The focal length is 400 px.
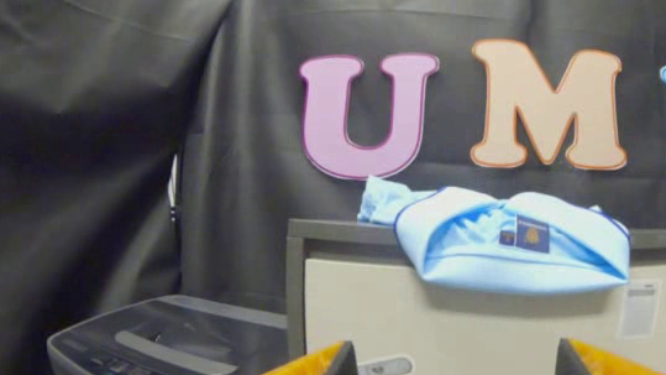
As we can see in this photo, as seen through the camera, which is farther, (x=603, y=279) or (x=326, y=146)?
(x=326, y=146)

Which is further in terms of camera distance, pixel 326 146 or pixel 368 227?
pixel 326 146

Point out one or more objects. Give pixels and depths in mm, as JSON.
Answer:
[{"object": "light blue garment", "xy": [510, 238], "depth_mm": 253}, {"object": "dark grey washing machine", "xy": [161, 360], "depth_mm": 471}]

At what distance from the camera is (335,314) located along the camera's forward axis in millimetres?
313

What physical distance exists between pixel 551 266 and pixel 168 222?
809mm

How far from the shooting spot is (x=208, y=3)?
87.3 centimetres

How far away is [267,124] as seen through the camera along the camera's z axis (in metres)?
0.896

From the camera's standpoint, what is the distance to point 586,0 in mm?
698

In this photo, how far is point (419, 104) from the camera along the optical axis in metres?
0.790

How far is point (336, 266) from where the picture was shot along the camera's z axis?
1.032 feet

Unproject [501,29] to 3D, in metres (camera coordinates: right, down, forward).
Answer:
(0.335, -0.392, 0.747)

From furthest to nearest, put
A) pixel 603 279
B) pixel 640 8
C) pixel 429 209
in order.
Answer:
pixel 640 8 → pixel 429 209 → pixel 603 279

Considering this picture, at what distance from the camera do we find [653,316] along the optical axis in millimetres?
238

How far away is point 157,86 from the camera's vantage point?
2.629 feet

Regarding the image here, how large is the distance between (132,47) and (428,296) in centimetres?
80.0

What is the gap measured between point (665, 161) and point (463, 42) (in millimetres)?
529

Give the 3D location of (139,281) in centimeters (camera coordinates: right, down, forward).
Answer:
(-43.3, 22.0, 77.9)

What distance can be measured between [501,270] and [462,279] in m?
0.026
